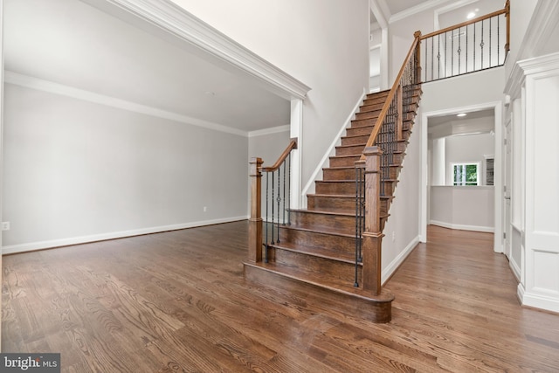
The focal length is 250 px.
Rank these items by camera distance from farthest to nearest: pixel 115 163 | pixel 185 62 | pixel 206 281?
pixel 115 163, pixel 185 62, pixel 206 281

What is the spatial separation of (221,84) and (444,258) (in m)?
4.22

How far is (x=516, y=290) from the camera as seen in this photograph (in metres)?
2.48

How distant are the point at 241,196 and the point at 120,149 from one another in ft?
10.8

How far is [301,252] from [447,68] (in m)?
7.88

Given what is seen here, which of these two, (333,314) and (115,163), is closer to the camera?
(333,314)

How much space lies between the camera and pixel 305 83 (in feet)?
11.6

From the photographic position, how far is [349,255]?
8.11ft

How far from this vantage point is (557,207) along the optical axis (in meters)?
2.06

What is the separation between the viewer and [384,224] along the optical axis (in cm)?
246

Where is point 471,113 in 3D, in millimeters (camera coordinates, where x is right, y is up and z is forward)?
(3461, 1325, 4559)

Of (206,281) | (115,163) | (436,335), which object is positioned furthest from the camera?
(115,163)

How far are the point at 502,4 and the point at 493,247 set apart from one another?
5348mm

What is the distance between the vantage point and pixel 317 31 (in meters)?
3.84

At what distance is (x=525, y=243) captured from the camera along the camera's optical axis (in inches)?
86.9

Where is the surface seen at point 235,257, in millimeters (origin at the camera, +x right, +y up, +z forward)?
(-626, -1004, 3582)

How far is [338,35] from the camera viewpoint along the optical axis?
173 inches

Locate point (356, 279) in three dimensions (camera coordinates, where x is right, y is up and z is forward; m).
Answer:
(0.66, -0.80, 2.17)

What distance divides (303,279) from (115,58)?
355 centimetres

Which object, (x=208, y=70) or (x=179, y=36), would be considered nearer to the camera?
(x=179, y=36)

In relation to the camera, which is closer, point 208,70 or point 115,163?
point 208,70

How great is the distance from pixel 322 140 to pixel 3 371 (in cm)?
372

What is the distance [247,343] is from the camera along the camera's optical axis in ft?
5.47
